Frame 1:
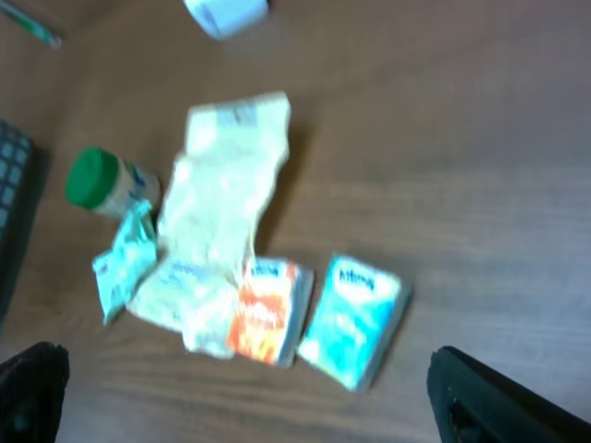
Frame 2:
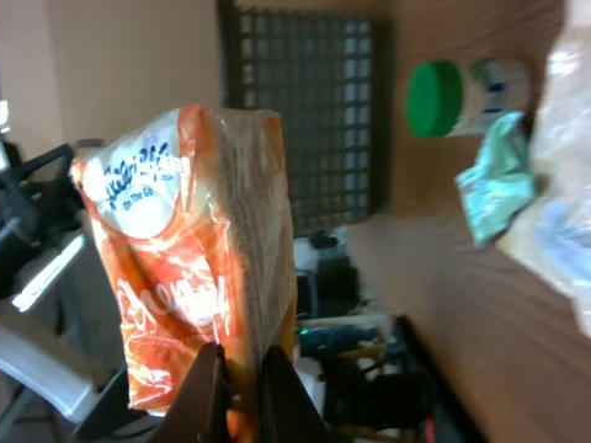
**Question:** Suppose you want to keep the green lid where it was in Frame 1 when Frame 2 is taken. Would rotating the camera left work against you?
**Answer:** yes

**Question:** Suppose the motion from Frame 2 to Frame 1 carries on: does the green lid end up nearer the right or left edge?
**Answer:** left

